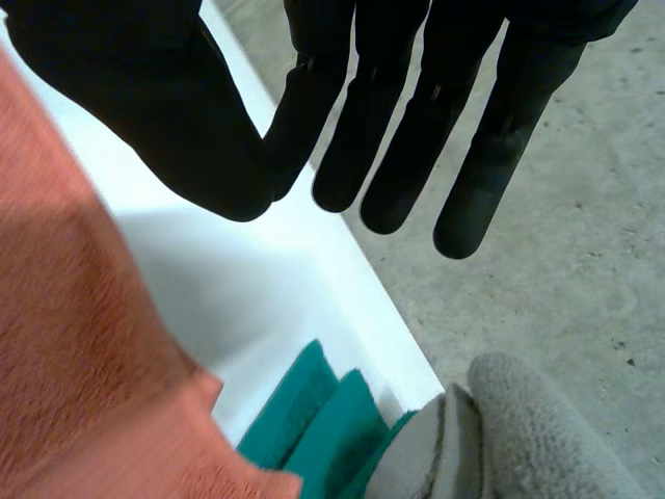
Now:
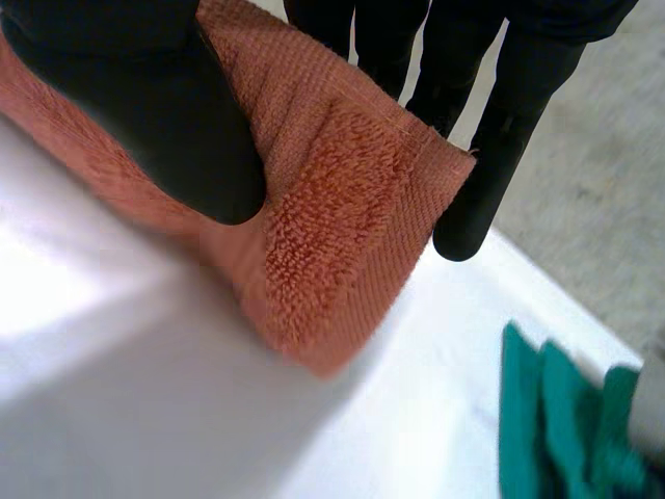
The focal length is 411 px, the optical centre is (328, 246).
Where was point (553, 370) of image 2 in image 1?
[337, 405]
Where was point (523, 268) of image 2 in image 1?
[370, 292]
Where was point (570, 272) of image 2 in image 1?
[417, 309]
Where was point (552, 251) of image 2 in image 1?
[406, 283]
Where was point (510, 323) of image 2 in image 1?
[313, 343]
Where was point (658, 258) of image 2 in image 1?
[493, 315]
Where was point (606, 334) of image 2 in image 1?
[430, 377]
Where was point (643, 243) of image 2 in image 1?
[485, 298]
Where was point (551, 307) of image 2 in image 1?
[381, 337]
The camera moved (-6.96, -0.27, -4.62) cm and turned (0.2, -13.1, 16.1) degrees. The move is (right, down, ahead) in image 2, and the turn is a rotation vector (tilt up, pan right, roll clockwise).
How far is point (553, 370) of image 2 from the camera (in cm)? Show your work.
Match in image 1: (337, 405)
Lens distortion: small
With the camera's turn undone = (337, 405) rotated by (-0.2, 13.1, -16.1) degrees = (479, 391)
Shift in x = 479 - 553 = -74 px
Pixels from centre = 479 - 328 = 151 px
Depth = (focal length × move right - pixels from centre × move ahead) / shift = (411 × (-6.96) - 151 × (-4.62)) / (-74) = (-2860.56 - (-697.62)) / (-74) = -2162.94 / (-74) = 29.2 cm
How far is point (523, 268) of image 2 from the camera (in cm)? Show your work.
Match in image 1: (370, 292)
Lens distortion: small
With the camera's turn undone = (370, 292) rotated by (-0.2, 13.1, -16.1) degrees = (480, 268)
Shift in x = 480 - 523 = -43 px
Pixels from centre = 480 - 328 = 152 px
Depth = (focal length × move right - pixels from centre × move ahead) / shift = (411 × (-6.96) - 152 × (-4.62)) / (-43) = (-2860.56 - (-702.24)) / (-43) = -2158.32 / (-43) = 50.2 cm
